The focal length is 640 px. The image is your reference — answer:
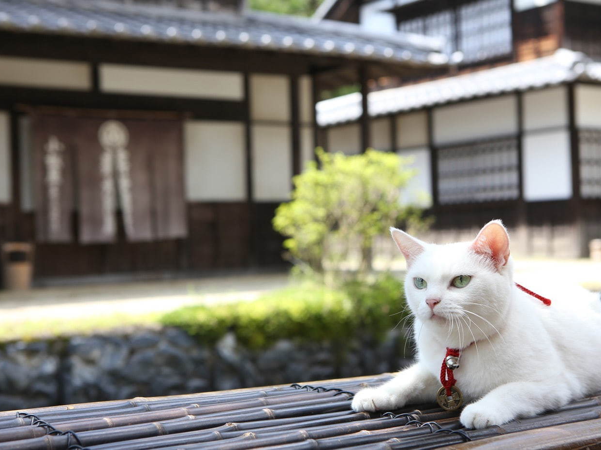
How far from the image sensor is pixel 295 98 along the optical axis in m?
12.0

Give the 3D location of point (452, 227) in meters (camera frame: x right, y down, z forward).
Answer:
(3.85, 0.06, 16.10)

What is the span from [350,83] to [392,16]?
613cm

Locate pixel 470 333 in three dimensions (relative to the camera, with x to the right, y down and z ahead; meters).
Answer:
(0.58, 0.37, 2.16)

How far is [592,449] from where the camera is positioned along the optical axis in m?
1.99

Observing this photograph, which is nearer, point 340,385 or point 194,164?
point 340,385

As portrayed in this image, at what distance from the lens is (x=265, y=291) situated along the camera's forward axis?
8795 millimetres

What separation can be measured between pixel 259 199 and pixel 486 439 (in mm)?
10079

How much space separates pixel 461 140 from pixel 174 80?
7768 mm

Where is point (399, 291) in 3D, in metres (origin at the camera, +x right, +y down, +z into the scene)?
(1.13, 0.76, 7.30)

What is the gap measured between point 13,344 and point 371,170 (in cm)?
422

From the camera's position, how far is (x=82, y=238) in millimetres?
10398

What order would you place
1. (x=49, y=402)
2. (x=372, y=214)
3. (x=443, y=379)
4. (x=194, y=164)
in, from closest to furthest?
(x=443, y=379) → (x=49, y=402) → (x=372, y=214) → (x=194, y=164)

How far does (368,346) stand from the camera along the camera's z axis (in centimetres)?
730

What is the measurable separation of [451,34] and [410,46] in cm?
572

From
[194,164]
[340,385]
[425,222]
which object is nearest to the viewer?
[340,385]

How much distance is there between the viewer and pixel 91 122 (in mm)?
10395

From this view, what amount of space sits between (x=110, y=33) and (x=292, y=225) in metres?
3.71

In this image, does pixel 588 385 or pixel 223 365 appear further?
pixel 223 365

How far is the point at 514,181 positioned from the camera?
14777 millimetres

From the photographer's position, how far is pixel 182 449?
1.97m

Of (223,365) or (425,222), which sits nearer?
(223,365)

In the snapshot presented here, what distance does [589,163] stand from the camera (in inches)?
540
